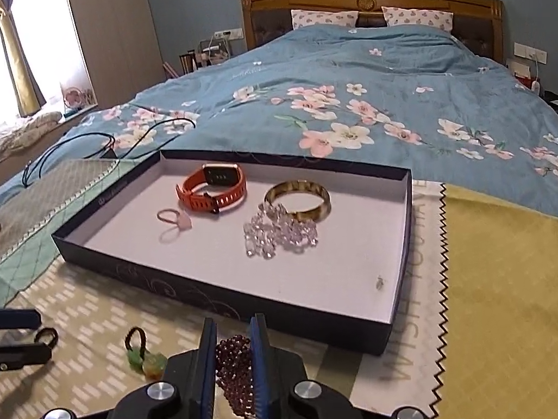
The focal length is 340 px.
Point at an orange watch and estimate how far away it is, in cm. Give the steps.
Location: (212, 174)
Endpoints: (184, 205), (242, 170)
Size in the image = √((242 - 184)² + (205 - 170)²) = 68 px
Real size ≈ 7.1 cm
Distance from the camera = focal length × real size / size in the image = 340 × 7.1 / 68 = 35.5 cm
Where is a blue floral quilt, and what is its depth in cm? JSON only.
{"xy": [399, 96], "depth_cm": 80.8}
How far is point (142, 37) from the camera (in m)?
2.420
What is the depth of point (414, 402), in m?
0.148
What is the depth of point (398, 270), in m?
0.226
